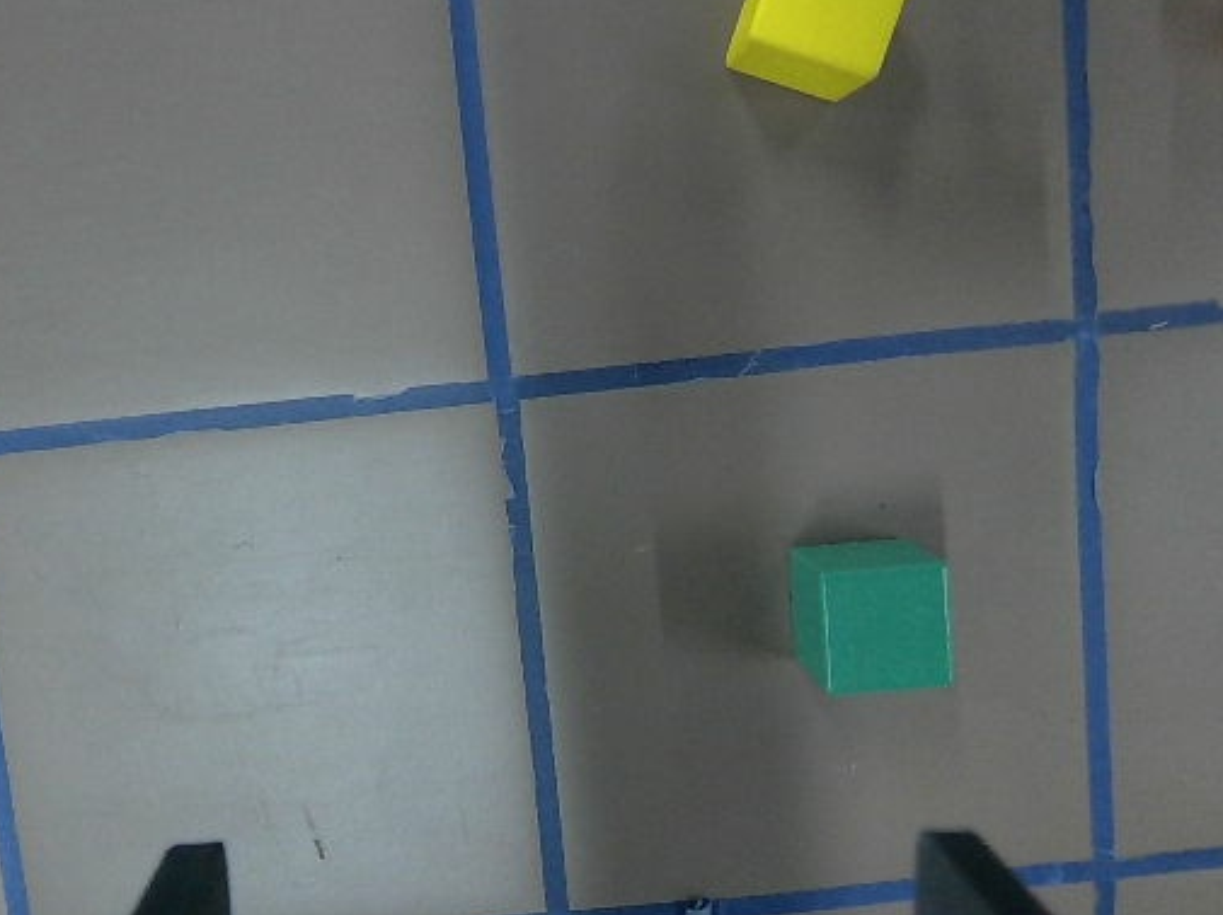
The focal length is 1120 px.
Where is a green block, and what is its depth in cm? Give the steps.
Pixel: (870, 601)
Endpoints: (795, 622), (947, 611)
Size in the image = √((947 - 795)² + (622 - 611)²) = 152 px
True size ≈ 5.8 cm
Distance = focal length · true size / size in the image = 1120 · 5.8 / 152 = 42.7 cm
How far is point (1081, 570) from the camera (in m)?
0.47
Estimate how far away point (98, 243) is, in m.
0.46
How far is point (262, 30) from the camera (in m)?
0.45
